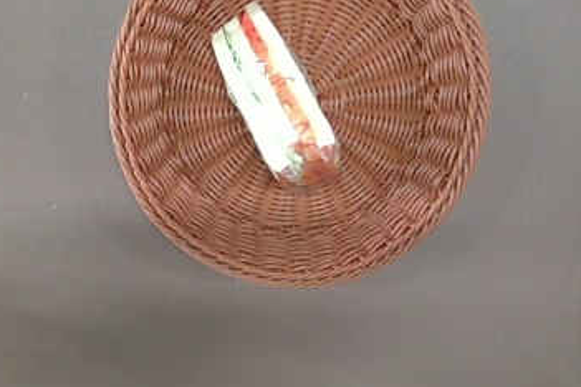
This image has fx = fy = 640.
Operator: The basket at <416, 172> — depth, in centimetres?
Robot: 53.3 centimetres
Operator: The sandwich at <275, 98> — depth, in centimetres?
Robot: 44.2 centimetres
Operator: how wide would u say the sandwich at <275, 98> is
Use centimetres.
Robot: 5.0 centimetres
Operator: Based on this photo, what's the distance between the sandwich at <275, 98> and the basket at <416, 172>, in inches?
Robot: 6.2 inches
